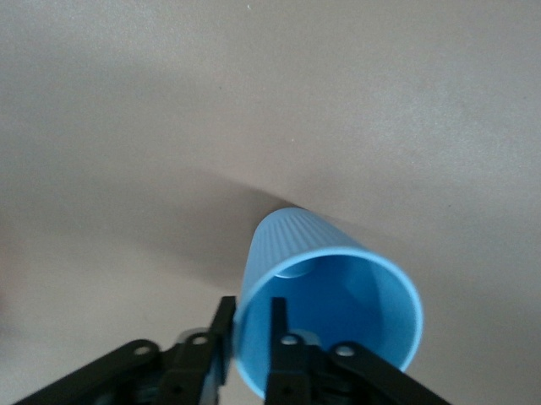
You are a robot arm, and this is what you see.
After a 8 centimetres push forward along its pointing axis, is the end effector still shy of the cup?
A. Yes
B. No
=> B.
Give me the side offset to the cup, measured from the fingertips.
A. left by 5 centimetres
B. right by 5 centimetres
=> B.
